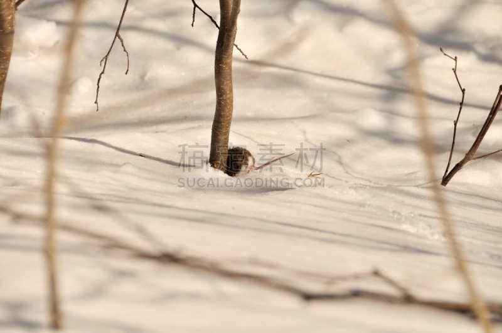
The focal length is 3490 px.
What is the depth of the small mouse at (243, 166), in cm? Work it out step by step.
Opposite edges: (228, 148), (289, 156)
Actual size ≈ 11.2 cm
Size in pixels = √((289 − 228)² + (156 − 148)²) = 62 px
Depth = focal length × actual size ÷ size in pixels = 3490 × 11.2 ÷ 62 = 630.5 cm
